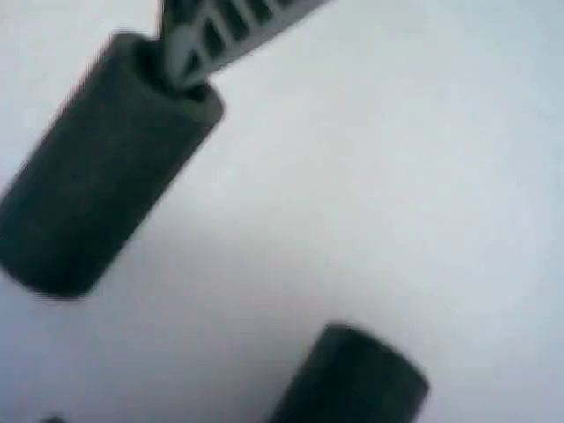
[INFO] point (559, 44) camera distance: 15.3 centimeters
